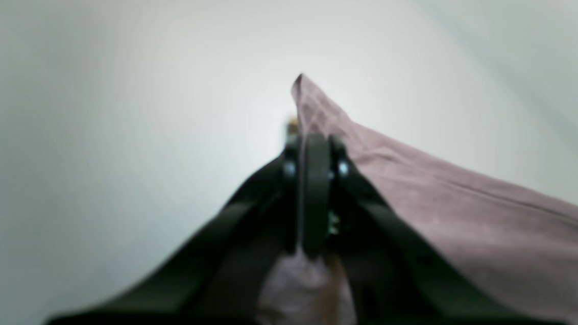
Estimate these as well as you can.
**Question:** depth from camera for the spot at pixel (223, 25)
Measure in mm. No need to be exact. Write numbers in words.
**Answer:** Two hundred twelve millimetres.

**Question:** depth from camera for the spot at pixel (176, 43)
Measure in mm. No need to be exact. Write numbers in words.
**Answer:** Two hundred five millimetres.

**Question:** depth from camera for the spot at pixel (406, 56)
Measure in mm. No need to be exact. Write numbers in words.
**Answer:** Two hundred fourteen millimetres.

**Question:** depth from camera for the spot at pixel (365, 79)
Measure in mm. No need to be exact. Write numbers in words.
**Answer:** Two hundred seven millimetres.

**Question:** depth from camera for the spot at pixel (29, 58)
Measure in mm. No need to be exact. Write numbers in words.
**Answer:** One hundred ninety-two millimetres.

